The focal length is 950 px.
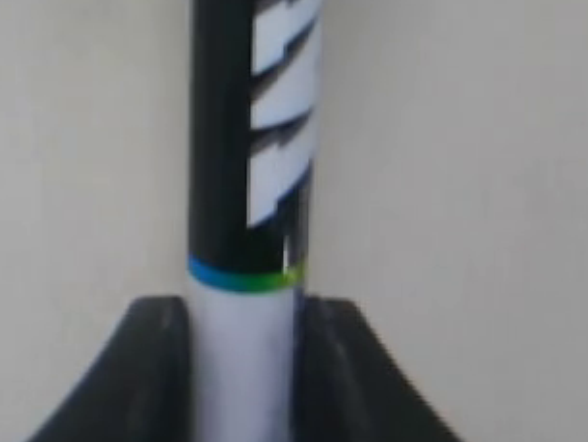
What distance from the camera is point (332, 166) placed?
13.8 centimetres

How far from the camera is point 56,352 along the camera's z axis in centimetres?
15.2

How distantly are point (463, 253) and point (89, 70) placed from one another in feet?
0.200

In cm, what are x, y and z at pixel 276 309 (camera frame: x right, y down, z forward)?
(-0.2, 1.0, 11.0)

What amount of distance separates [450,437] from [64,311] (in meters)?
0.079

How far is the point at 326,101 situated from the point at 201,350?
0.042 meters

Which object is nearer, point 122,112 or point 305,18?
point 305,18

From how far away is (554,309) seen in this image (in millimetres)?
146

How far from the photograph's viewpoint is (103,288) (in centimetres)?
14.7

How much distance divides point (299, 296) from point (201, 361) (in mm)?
14

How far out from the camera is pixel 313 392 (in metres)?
0.103

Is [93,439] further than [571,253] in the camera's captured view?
No

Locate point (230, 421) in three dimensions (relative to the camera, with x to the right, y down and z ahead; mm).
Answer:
(-7, 23, 113)

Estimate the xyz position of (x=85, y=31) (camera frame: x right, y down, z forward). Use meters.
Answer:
(-0.029, -0.027, 0.131)

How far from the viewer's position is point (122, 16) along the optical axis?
130 millimetres

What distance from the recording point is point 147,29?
13.1cm

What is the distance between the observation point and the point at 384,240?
0.467ft

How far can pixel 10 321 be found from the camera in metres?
0.150

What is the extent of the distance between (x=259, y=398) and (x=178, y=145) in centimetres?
4.2

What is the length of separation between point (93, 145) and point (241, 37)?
4.8 cm
